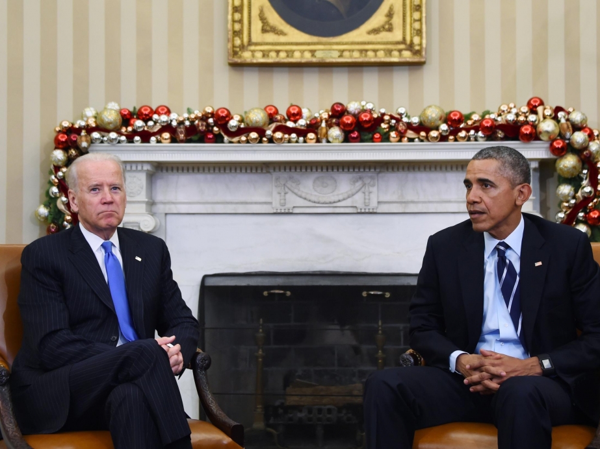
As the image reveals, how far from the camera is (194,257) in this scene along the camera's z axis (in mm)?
3752

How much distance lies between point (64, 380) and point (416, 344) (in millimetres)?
1154

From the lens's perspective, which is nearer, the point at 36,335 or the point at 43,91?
the point at 36,335

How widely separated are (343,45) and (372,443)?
232 centimetres

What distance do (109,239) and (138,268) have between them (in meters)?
0.16

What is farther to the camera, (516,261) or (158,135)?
(158,135)

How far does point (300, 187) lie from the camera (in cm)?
367

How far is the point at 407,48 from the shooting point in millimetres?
3672

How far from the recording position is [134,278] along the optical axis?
235cm

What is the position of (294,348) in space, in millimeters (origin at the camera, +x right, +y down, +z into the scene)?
(-28, 667, 3625)

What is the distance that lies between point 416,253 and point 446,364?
4.92 ft

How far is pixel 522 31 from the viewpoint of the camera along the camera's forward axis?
3701 millimetres

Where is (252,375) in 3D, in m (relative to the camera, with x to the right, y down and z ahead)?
(-0.26, 0.81, 3.62)

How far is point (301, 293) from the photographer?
3621mm

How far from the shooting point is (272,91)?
3744mm

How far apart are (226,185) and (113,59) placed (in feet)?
3.16

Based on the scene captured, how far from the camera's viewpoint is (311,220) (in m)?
3.71

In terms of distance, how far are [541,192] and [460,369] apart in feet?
6.12

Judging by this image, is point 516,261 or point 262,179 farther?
point 262,179

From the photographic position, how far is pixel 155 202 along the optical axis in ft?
12.2

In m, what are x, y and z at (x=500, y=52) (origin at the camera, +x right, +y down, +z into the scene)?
(1.11, -0.95, 3.71)
